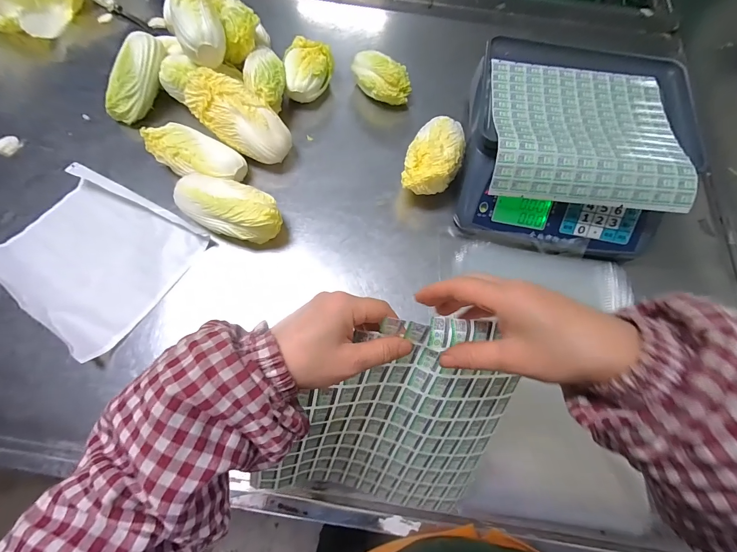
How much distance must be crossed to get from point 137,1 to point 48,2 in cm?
19.5

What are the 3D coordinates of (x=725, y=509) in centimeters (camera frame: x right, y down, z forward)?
(18.4, 12.1, 16.9)

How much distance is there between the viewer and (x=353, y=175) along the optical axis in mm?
642

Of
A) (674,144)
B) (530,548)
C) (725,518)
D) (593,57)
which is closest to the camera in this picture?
(725,518)

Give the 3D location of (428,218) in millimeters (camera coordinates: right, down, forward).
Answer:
(110, -106, 600)

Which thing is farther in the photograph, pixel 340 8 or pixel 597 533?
pixel 340 8

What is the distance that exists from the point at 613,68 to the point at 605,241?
30.9 centimetres

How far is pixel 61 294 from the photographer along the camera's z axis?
0.512m

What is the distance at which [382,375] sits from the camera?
0.287m

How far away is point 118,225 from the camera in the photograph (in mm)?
574

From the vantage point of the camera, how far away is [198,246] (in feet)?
1.835

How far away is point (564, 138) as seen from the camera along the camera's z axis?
1.642ft

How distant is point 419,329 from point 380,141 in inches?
20.35

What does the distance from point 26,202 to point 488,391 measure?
0.836m

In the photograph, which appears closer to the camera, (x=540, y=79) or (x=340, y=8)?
(x=540, y=79)

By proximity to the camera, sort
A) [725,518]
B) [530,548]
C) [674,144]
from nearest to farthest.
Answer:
[725,518]
[530,548]
[674,144]

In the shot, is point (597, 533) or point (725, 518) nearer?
point (725, 518)

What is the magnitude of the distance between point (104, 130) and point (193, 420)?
0.761 m

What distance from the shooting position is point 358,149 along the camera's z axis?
65.9 centimetres

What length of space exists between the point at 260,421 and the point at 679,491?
241 mm

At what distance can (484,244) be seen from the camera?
568 millimetres

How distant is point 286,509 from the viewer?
1.320 feet

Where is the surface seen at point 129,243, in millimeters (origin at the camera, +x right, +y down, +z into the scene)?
(-413, -57, 565)
